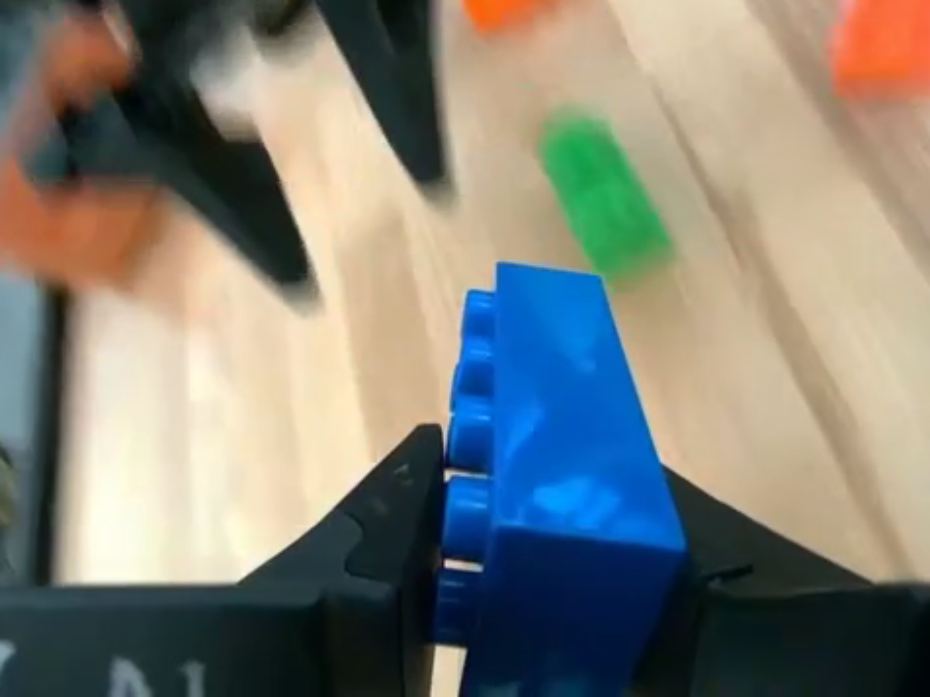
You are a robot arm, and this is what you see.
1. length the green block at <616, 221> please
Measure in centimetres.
roughly 6.8 centimetres
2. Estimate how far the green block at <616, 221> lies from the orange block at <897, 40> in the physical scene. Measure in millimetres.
roughly 105 millimetres
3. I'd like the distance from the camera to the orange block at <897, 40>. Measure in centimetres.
roughly 20.5 centimetres
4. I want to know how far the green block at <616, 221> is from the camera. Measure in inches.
roughly 9.1 inches
